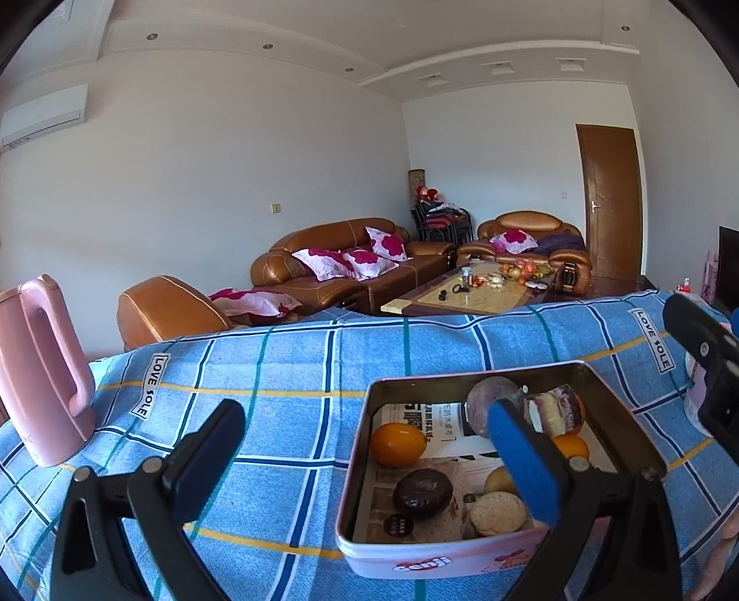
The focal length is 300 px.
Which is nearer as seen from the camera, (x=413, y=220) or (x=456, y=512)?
(x=456, y=512)

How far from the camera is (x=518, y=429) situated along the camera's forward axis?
82mm

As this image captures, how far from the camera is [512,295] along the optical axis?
147.6cm

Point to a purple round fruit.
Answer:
(486, 399)

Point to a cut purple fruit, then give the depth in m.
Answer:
(553, 414), 0.152 m

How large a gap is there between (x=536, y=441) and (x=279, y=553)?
16.7 cm

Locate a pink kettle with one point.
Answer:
(38, 368)

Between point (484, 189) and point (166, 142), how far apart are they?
3.858 m

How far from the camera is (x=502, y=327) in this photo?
0.290 meters

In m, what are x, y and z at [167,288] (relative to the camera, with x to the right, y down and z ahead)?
(-0.828, -0.062, 1.000)

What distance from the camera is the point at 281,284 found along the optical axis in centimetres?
221.2

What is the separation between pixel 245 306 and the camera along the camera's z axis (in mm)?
1311

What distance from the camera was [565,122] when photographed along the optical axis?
2.775 metres

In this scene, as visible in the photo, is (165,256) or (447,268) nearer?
(165,256)

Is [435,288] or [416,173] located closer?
[435,288]

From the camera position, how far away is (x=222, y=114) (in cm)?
199.1

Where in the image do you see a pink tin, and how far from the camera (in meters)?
(449, 558), 0.095 meters

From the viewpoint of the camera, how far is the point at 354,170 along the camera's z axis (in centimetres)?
334.8

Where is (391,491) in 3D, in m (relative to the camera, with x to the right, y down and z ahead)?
(0.016, 0.133, 0.173)

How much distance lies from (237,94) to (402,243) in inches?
95.56

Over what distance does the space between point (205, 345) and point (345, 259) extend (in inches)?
86.88

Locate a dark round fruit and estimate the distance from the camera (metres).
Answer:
[422, 493], 0.147 metres
